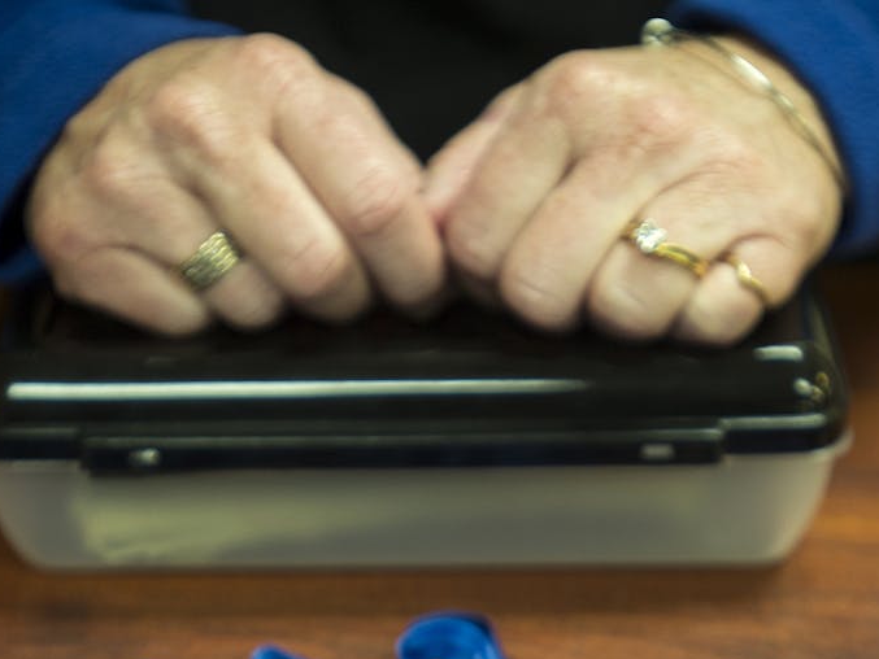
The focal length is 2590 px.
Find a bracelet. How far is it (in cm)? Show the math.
Position in the image: (753, 82)
Endpoints: (649, 18), (848, 186)
Size in pixels = √((848 − 649)² + (186 − 18)²) = 260 px
True size ≈ 6.0 cm
Depth = focal length × true size ÷ size in pixels = 2590 × 6.0 ÷ 260 = 59.8 cm
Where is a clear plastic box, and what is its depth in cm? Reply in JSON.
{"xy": [396, 440], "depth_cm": 57.5}
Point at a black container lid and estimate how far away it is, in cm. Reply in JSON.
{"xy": [390, 391], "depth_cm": 57.6}
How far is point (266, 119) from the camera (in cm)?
59.8
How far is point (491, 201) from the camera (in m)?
0.594
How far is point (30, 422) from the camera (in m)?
0.579
